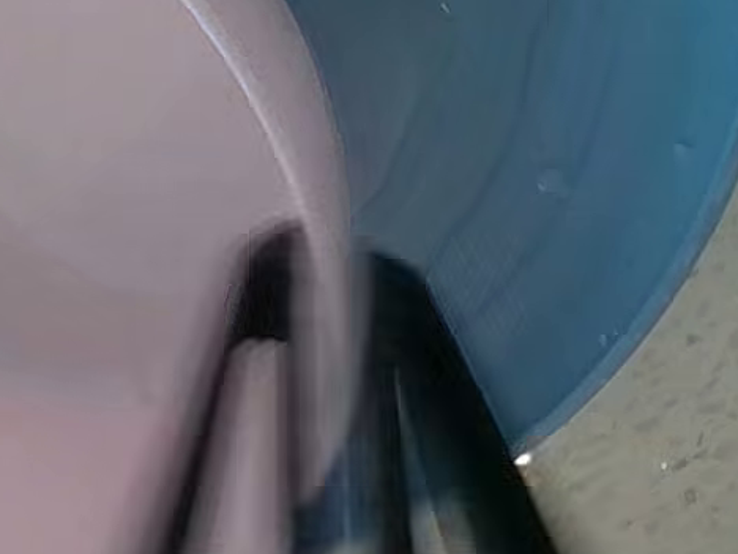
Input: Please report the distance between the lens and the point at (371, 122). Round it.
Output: ~0.17 meters
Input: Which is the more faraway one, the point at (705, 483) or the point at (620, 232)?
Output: the point at (705, 483)
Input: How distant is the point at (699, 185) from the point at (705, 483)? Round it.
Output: ~0.08 meters
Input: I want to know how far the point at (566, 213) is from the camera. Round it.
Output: ~0.18 meters
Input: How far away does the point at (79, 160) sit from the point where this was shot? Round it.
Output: ~0.16 meters
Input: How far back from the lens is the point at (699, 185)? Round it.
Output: ~0.17 meters
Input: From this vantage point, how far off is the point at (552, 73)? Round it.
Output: ~0.17 meters
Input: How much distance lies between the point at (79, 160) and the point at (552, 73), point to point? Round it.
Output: ~0.08 meters
